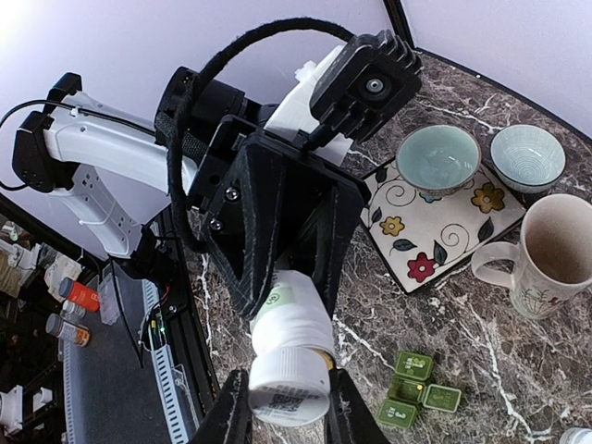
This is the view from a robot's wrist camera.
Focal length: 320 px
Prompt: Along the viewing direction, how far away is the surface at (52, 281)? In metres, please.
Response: 0.768

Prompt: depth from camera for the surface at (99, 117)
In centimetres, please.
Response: 26.4

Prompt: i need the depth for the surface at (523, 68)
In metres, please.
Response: 0.415

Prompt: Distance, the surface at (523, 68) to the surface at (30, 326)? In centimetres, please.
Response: 399.9

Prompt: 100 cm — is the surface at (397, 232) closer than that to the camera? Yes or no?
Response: yes

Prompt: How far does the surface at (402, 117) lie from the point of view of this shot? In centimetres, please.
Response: 55.3

